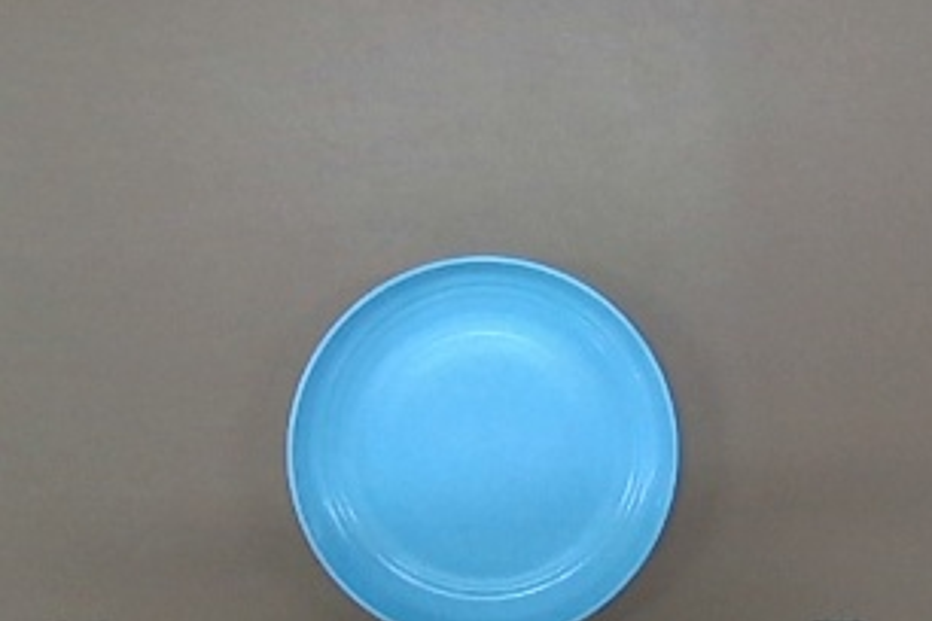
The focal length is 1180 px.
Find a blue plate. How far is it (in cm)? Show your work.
Location: (485, 430)
Edges: (290, 453), (677, 453)
Span in the image = 677 - 290 = 387 px
True span ≈ 19.7 cm
Depth = focal length * true span / span in the image = 1180 * 19.7 / 387 = 60.1 cm
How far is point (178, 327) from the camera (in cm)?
62.1
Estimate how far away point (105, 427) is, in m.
0.619
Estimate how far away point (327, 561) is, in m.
0.596
